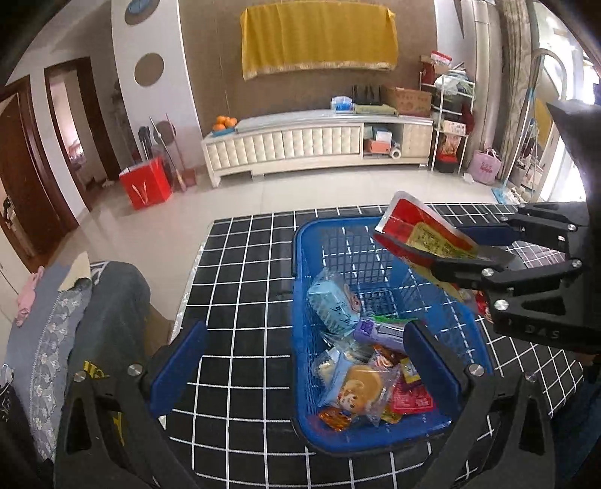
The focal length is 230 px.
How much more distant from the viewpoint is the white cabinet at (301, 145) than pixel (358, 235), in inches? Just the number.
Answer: 46.4
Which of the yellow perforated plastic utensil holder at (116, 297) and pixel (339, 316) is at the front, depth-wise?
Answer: Not in the image
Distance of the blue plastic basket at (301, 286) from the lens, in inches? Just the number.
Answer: 8.9
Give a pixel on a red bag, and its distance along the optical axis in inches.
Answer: (145, 184), 56.7in
